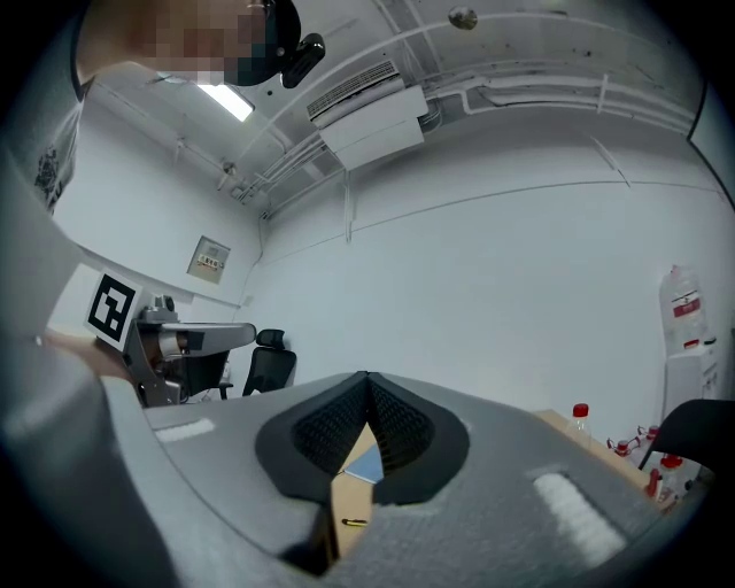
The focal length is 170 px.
**Question:** Which is nearer to us in this shot, the surface at x=309, y=349 or the surface at x=341, y=204? Answer in a sentence.
**Answer:** Looking at the surface at x=309, y=349 and the surface at x=341, y=204, what sits nearer the lens is the surface at x=309, y=349.

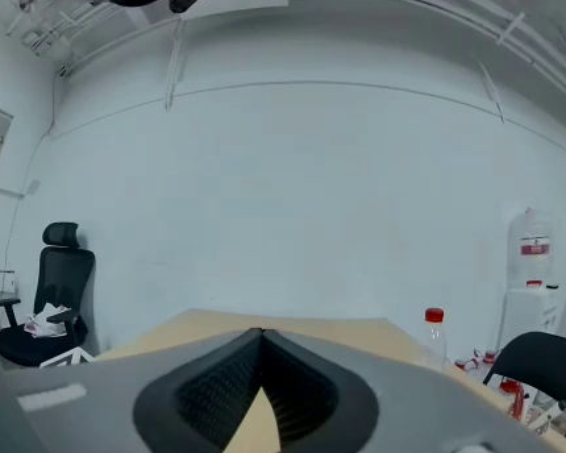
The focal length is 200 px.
**Question:** Which is nearer to us in this shot, the surface at x=352, y=345 or the surface at x=338, y=55? Answer in a sentence.
**Answer:** Looking at the surface at x=352, y=345 and the surface at x=338, y=55, what sits nearer the lens is the surface at x=352, y=345.

